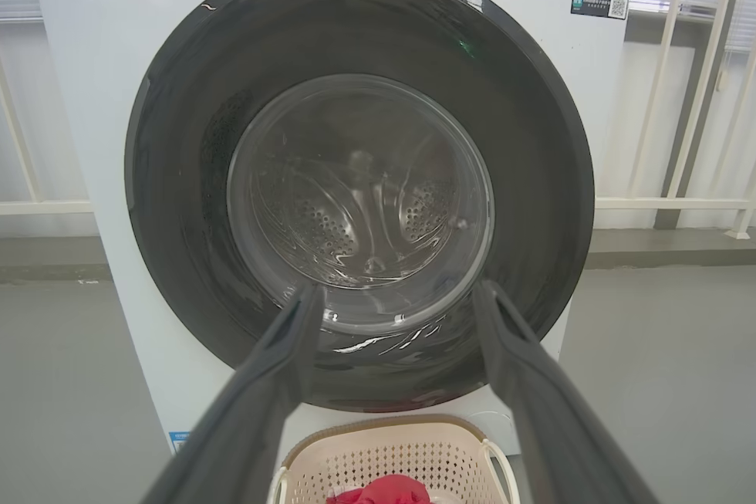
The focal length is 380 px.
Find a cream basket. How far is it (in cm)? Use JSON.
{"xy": [433, 448], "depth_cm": 60.2}
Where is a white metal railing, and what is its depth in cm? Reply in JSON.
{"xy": [38, 205], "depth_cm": 125.5}
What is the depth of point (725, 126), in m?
1.574
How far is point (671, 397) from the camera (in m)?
0.843
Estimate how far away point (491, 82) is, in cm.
37.8
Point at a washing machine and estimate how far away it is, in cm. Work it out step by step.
Position in the image: (340, 109)
Edge pixels: (93, 206), (592, 206)
Apparent size = 592 − 93 = 499 px
Actual size ≈ 56.2 cm
Depth = focal length × actual size / apparent size = 380 × 56.2 / 499 = 42.8 cm
